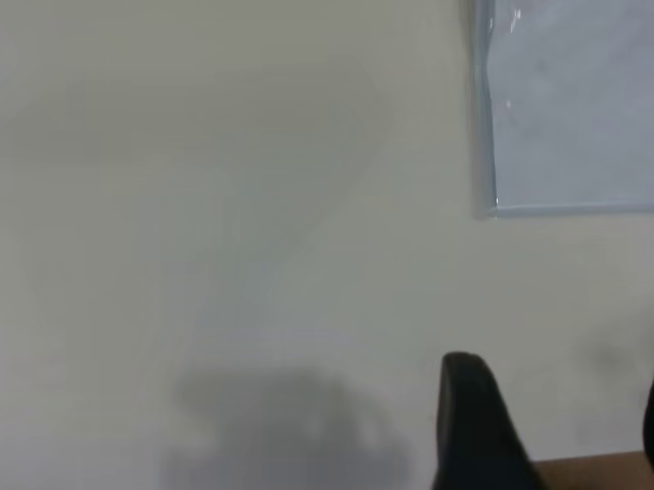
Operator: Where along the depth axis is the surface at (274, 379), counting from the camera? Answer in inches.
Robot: Along the camera's viewing axis, the surface at (274, 379) is 17.3 in out.
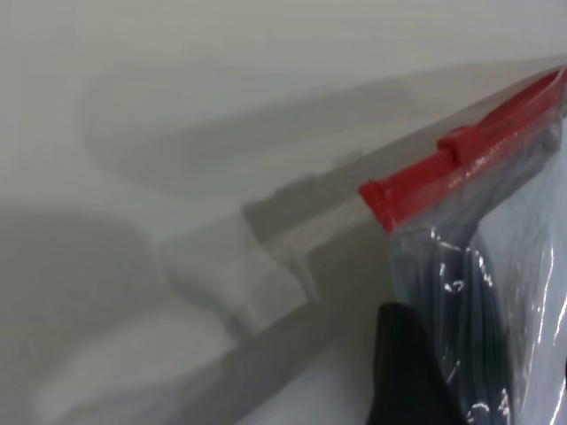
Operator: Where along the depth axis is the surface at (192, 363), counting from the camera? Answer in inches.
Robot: Along the camera's viewing axis, the surface at (192, 363) is 5.1 in out.
